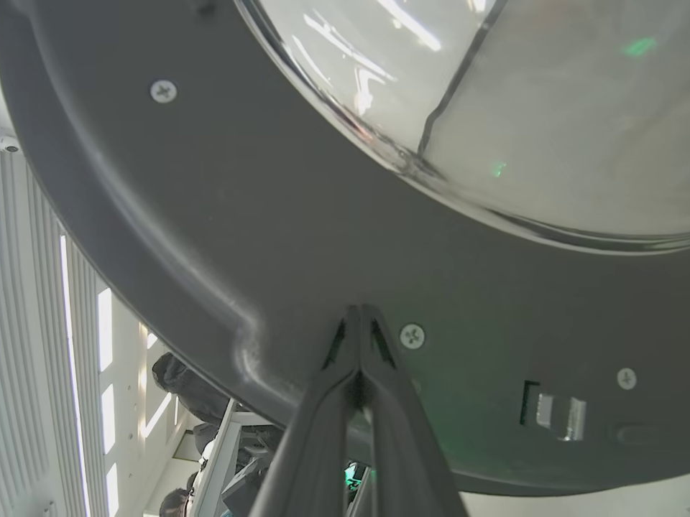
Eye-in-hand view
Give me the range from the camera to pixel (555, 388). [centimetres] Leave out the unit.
10.6

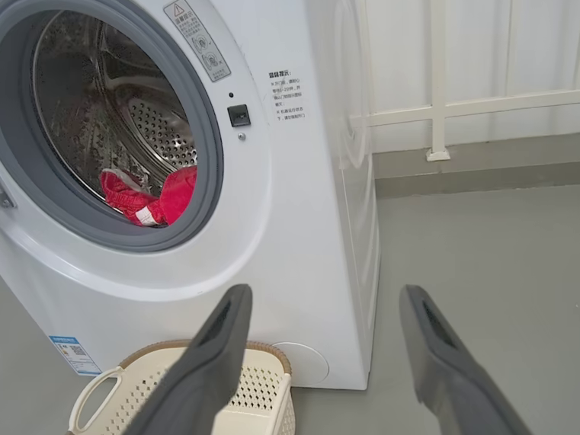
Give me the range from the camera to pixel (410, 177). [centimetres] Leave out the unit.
121.4

